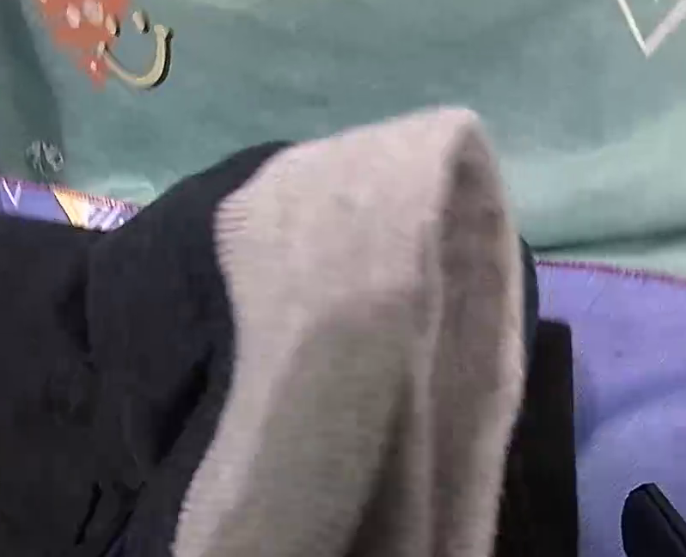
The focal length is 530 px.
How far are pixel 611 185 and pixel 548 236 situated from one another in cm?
3.9

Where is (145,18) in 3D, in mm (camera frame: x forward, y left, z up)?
(284, 125, 163)

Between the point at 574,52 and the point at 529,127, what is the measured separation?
4.4 centimetres

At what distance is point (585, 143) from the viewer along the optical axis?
0.221 meters

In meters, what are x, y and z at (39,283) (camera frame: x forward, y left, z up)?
(0.147, 0.096, 0.001)

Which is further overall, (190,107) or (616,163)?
(190,107)

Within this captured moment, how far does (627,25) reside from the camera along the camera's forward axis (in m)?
0.187

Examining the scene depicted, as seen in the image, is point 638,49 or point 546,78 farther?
point 546,78

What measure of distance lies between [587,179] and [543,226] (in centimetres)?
3.1

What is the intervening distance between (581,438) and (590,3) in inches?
7.17

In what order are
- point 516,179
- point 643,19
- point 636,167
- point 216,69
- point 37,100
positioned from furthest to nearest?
point 37,100, point 216,69, point 516,179, point 636,167, point 643,19

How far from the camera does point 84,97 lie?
0.364m

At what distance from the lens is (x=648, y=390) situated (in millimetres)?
175

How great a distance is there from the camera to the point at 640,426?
167 mm

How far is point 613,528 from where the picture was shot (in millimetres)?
144

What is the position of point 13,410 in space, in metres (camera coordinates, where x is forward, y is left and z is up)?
(0.124, 0.094, -0.033)

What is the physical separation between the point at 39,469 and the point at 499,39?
0.238 metres

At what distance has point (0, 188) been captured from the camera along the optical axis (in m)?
0.356

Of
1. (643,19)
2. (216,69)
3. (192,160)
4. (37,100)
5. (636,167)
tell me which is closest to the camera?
(643,19)

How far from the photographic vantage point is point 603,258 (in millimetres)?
224

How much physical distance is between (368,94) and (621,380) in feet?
0.594

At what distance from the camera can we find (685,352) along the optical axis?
0.180 meters

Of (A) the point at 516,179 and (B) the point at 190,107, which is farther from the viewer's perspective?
(B) the point at 190,107
